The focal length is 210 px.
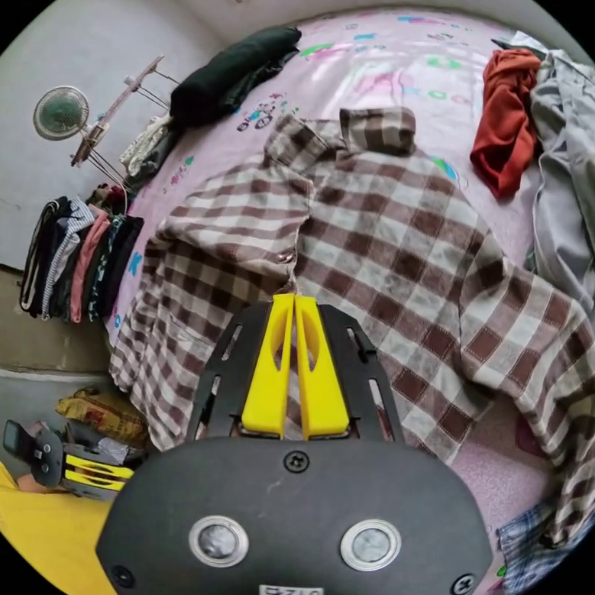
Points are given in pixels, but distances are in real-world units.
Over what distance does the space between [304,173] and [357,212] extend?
0.403 feet

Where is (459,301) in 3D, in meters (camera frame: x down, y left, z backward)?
(0.004, -0.157, -0.173)

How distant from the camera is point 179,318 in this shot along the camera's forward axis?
32.9cm

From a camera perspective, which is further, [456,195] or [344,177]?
[344,177]

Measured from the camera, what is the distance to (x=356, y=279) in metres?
0.228

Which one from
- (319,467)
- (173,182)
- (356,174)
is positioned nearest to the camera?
(319,467)

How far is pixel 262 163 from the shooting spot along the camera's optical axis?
33.2 cm

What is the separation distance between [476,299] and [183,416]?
1.374ft

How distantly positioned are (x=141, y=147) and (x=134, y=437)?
2.229 m

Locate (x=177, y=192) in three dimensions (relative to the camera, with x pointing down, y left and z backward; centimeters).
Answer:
(-29.1, 33.0, -48.9)

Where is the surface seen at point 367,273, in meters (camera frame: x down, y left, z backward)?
(-0.026, -0.076, -0.223)

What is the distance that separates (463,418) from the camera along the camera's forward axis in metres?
0.144

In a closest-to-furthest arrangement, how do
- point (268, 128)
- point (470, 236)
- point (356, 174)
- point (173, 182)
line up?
point (470, 236) < point (356, 174) < point (268, 128) < point (173, 182)

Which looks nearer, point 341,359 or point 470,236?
point 341,359

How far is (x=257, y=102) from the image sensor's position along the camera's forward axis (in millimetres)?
440

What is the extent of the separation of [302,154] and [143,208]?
0.646 meters

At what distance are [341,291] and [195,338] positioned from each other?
0.234 metres

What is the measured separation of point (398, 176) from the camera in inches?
8.34

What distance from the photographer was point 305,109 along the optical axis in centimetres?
34.5

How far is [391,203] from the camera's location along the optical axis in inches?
8.36

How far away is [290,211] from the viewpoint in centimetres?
28.3

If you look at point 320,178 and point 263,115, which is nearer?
point 320,178

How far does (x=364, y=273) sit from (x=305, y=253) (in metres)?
0.079
